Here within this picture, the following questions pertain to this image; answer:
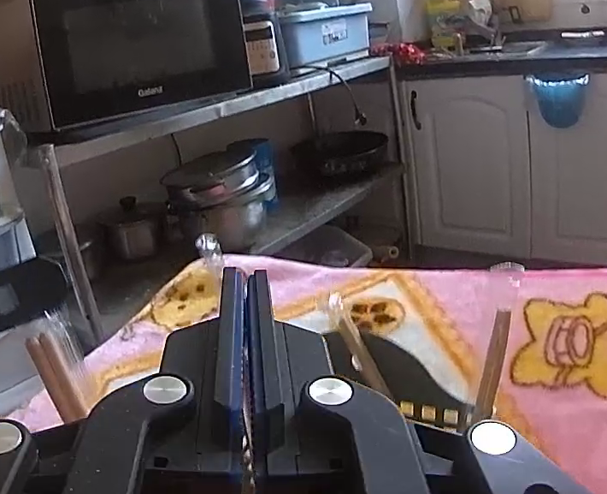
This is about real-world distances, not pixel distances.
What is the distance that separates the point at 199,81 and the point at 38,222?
50.8 cm

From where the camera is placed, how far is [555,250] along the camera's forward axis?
154.7cm

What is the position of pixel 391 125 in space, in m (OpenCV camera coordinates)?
(0.293, -0.391, 1.683)

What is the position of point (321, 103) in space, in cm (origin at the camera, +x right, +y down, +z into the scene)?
(6.7, -51.4, 184.4)

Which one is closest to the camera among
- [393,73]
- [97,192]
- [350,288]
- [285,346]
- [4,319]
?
[285,346]

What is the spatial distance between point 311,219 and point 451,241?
2.129 ft

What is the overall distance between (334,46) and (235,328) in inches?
58.25

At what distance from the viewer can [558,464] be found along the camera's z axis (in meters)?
0.360

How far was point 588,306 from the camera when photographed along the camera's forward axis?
54.3 cm

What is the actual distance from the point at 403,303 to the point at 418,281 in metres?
0.059

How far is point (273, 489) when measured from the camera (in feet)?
0.242

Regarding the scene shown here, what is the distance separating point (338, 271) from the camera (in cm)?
74.8

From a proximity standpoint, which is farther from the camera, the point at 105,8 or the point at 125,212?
the point at 125,212

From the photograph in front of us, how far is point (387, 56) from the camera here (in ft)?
5.069

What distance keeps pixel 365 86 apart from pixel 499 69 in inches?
18.33

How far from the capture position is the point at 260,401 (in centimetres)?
8.5

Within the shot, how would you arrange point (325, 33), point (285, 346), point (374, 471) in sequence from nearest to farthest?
point (374, 471)
point (285, 346)
point (325, 33)

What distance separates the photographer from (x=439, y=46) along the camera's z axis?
74.92 inches

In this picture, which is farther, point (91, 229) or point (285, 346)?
point (91, 229)

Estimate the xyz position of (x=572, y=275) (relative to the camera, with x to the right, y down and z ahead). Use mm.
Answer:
(344, 48, 612)

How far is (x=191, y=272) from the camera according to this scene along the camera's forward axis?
0.767m

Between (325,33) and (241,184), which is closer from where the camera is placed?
(241,184)

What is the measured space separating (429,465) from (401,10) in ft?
6.494
